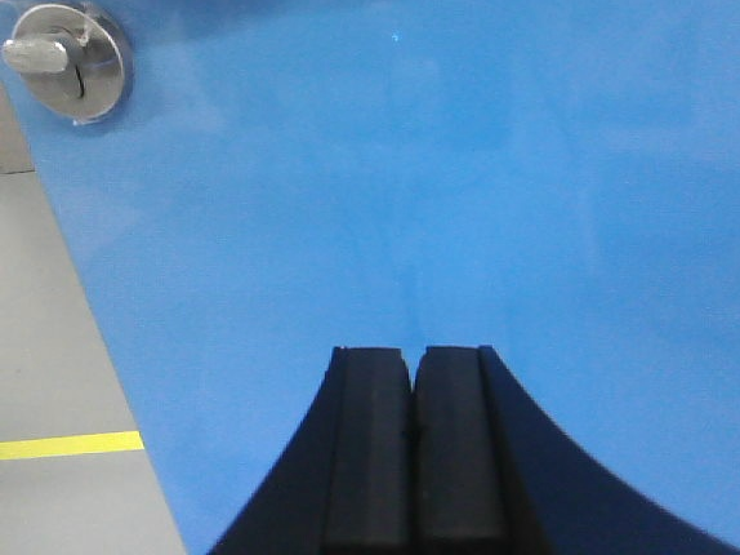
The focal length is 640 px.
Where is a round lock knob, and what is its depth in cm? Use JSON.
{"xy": [67, 50], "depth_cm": 28.1}
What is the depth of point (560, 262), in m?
0.363
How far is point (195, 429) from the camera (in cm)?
41.8
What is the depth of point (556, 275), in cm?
36.6
